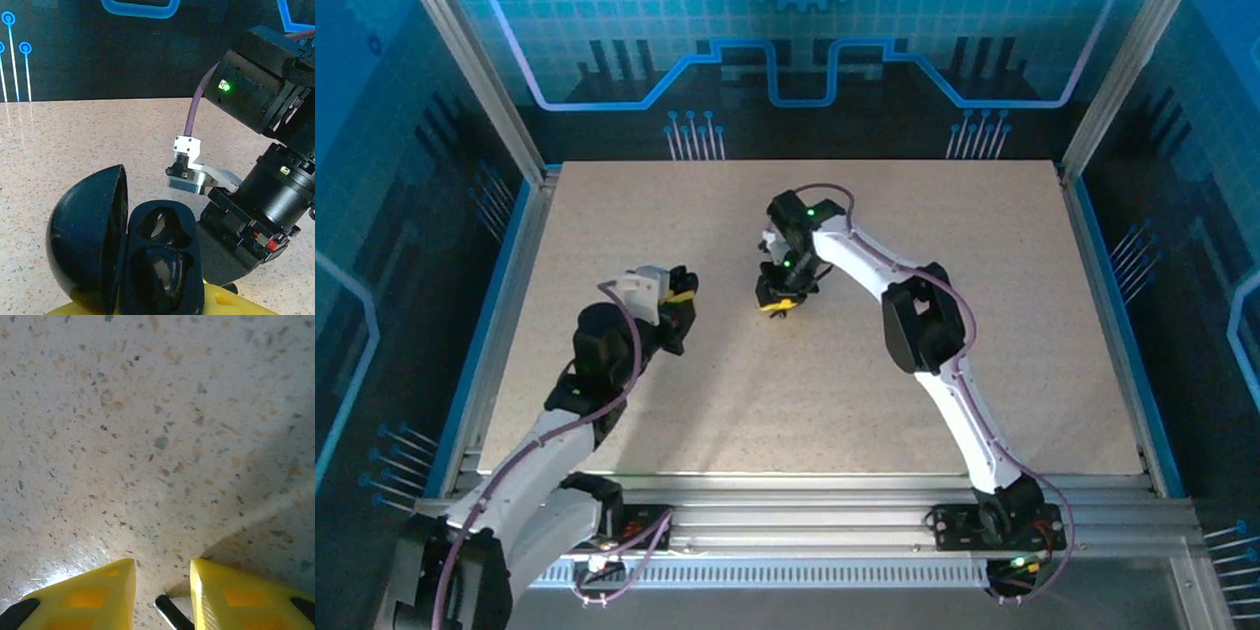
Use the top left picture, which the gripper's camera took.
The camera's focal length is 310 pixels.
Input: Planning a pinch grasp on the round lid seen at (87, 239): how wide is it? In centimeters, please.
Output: 1.8 centimeters
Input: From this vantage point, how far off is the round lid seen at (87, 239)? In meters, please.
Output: 0.065 meters
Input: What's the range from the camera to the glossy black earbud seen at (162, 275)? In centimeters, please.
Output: 6.7 centimeters
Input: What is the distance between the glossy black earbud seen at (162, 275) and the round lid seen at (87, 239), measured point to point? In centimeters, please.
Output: 1.8 centimeters
